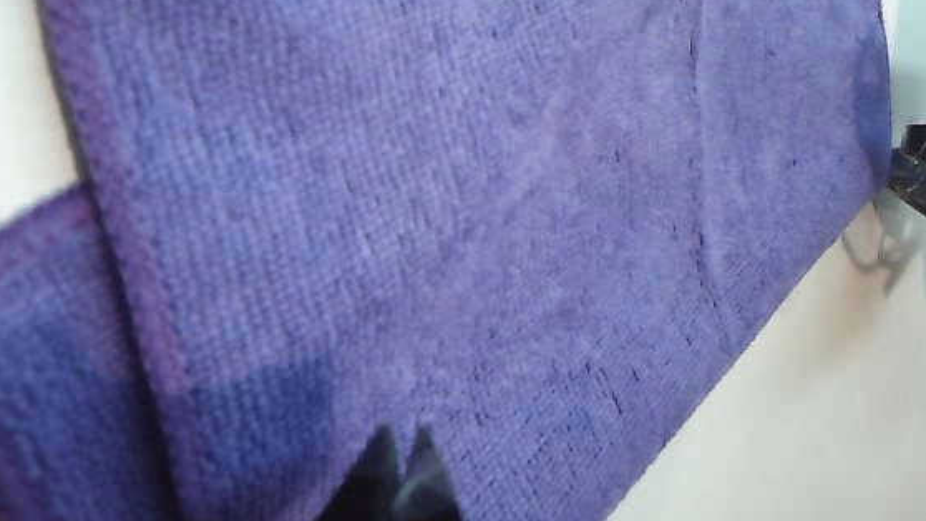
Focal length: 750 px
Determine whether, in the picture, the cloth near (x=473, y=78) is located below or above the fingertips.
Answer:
Above
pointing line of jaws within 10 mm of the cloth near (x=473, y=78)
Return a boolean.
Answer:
False
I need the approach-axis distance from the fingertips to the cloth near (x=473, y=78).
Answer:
0.070 m
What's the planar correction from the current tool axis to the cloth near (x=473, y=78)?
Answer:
Right: 0.008 m; up: 0.021 m
